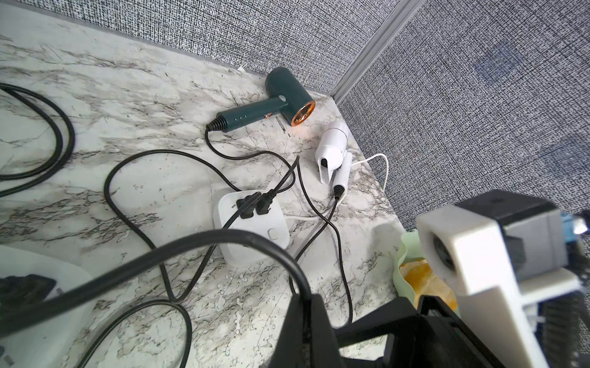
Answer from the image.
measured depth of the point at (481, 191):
50 cm.
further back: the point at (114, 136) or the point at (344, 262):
The point at (344, 262).
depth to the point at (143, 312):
21 cm.
